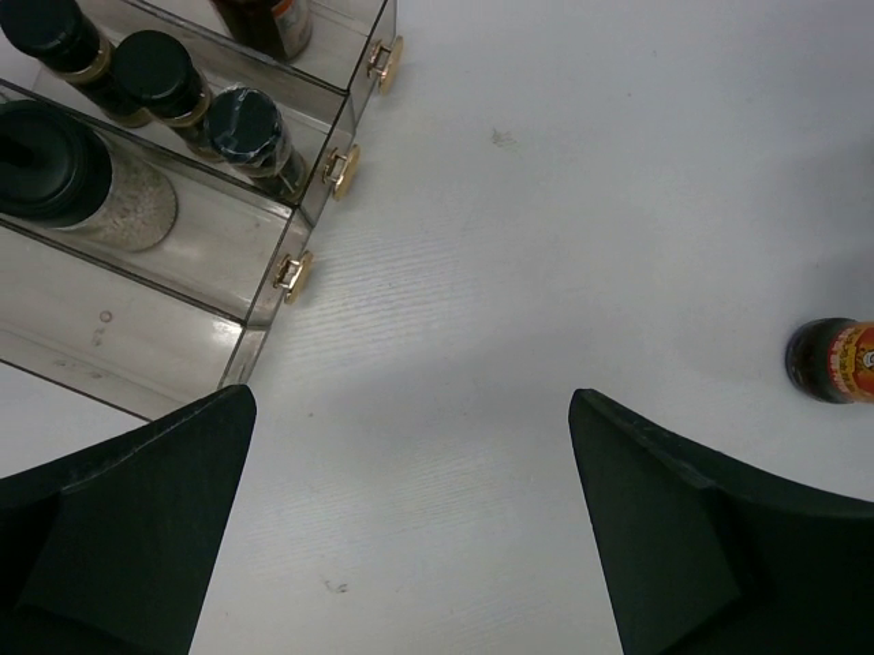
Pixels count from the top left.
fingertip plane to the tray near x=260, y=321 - 5.8 inches
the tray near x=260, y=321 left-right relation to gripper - Left
